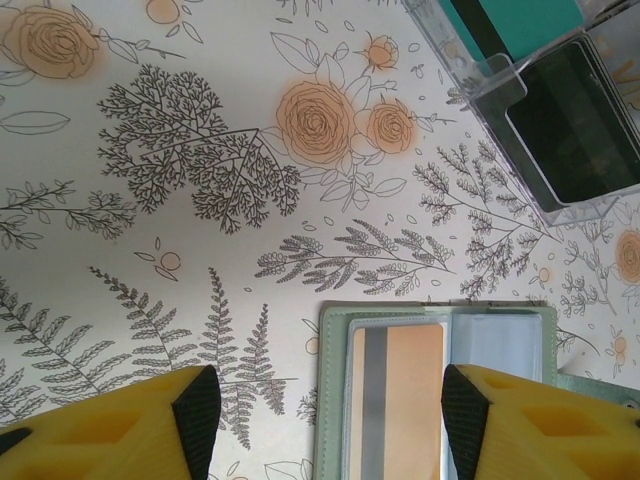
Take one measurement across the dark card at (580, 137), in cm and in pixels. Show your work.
Actual size ≈ 8.3 cm
Endpoints: (537, 61), (611, 191)
Apparent size = √((611 − 537)² + (191 − 61)²) = 150 px
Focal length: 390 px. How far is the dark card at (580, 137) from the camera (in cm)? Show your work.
Distance from the camera = focal length × actual size / apparent size = 390 × 8.3 / 150 = 21.6 cm
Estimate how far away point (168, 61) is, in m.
0.158
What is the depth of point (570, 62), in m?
0.190
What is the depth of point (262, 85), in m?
0.174
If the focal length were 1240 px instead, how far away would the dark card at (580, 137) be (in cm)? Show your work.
Distance from the camera = focal length × actual size / apparent size = 1240 × 8.3 / 150 = 68.6 cm
